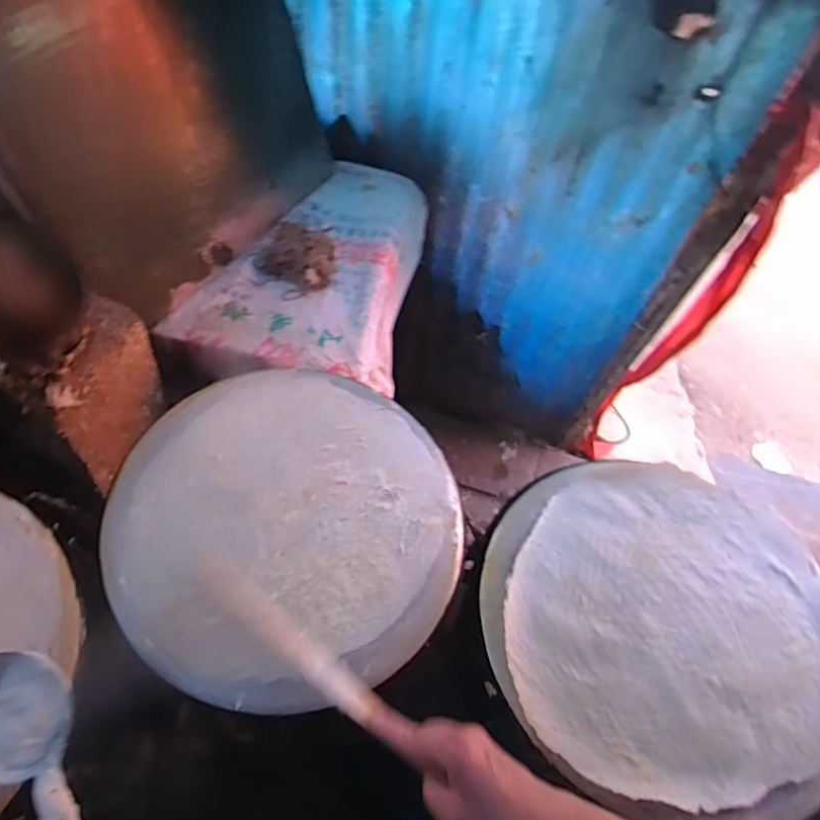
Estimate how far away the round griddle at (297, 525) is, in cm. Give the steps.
Edge pixels: (99, 541), (463, 541)
Actual span ≈ 38.8 cm
Span in the image = 463 − 99 = 364 px
Focal length ≈ 580 px
Depth = focal length × actual span / span in the image = 580 × 38.8 / 364 = 61.8 cm
